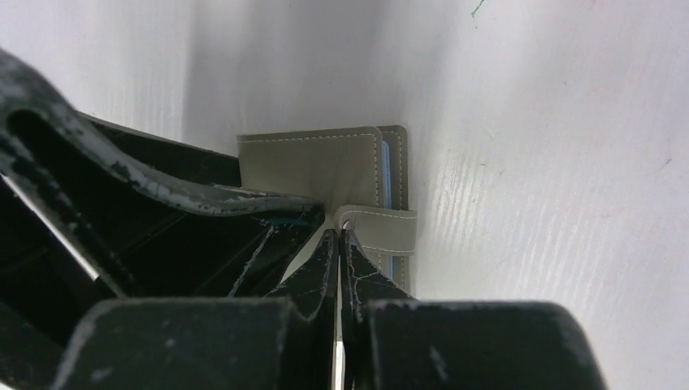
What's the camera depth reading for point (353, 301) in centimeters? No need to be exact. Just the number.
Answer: 8
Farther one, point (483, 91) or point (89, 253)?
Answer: point (483, 91)
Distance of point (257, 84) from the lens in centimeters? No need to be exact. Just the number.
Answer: 17
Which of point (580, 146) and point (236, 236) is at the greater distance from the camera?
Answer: point (580, 146)
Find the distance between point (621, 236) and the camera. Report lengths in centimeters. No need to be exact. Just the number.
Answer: 16
